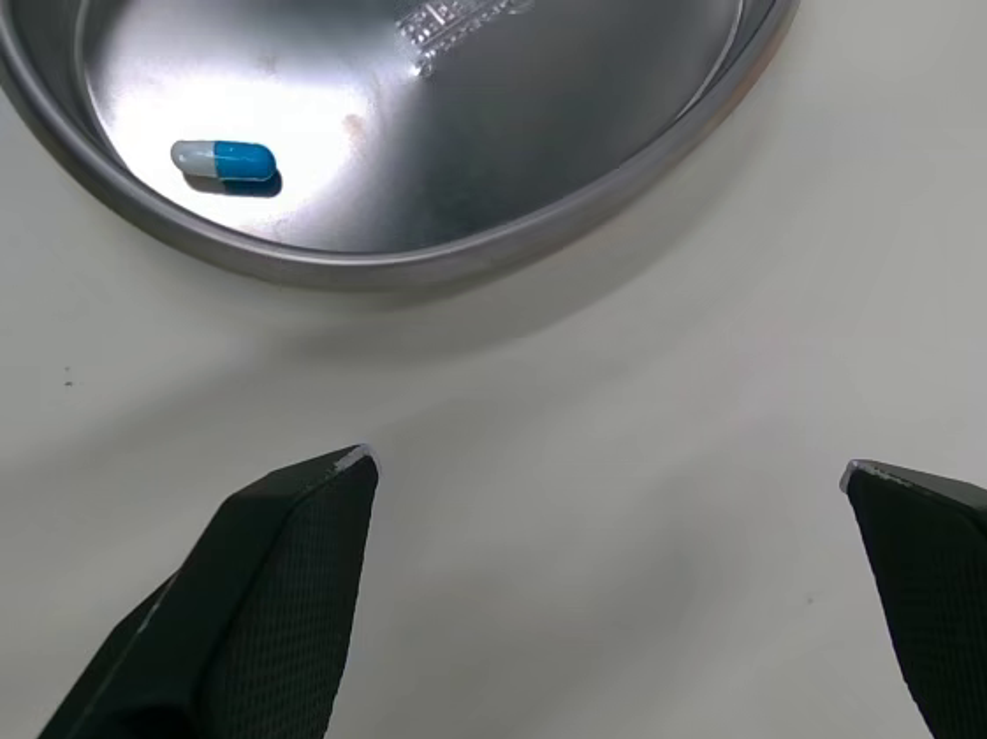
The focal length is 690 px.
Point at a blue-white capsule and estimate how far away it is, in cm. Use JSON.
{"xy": [208, 159], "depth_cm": 14.0}
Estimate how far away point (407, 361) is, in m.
0.141
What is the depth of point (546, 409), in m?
0.145
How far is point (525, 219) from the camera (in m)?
0.140
